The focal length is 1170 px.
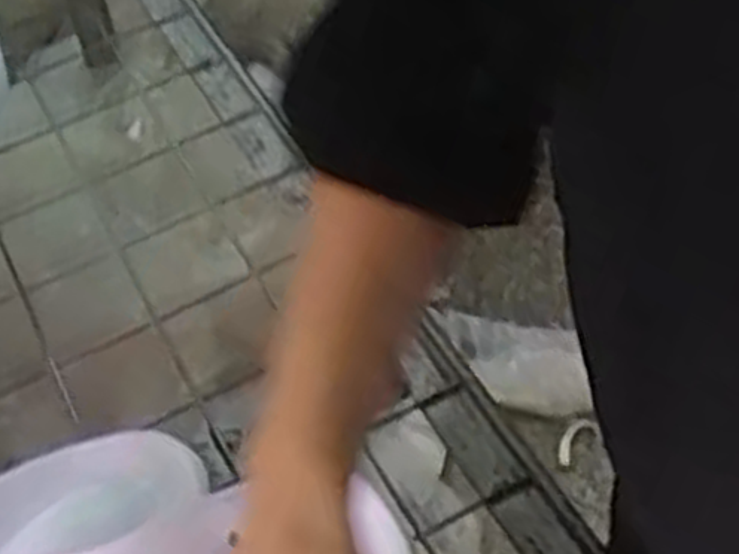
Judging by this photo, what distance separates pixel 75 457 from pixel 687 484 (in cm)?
35.5

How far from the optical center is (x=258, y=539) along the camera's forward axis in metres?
0.390

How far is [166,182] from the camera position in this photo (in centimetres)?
102.4

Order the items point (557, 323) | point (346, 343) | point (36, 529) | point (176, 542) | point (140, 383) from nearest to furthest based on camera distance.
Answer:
point (346, 343), point (176, 542), point (36, 529), point (140, 383), point (557, 323)

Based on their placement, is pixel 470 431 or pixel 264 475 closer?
pixel 264 475

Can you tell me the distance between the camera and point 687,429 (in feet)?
1.103

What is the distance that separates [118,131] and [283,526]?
748 millimetres

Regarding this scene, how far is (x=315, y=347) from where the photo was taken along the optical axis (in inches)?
16.27

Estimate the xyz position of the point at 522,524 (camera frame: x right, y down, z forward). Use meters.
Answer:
(0.077, 0.124, 0.596)

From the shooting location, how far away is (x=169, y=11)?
883mm

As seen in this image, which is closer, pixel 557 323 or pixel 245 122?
pixel 245 122

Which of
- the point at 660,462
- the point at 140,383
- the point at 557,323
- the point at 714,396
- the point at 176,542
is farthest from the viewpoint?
the point at 557,323

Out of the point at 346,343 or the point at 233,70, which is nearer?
the point at 346,343

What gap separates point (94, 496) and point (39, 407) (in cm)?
40.1

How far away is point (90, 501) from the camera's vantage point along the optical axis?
0.606 metres

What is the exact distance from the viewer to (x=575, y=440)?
1498 mm

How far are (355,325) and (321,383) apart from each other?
0.025m

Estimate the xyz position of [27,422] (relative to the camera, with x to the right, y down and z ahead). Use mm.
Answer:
(-286, 121, 982)

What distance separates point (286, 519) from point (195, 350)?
57.1 cm

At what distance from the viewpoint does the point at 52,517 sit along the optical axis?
59.5 cm

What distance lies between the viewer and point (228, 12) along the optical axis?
55.09 inches

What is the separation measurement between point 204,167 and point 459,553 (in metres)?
0.510

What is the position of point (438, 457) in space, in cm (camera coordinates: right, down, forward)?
(3.6, 9.4, 61.3)
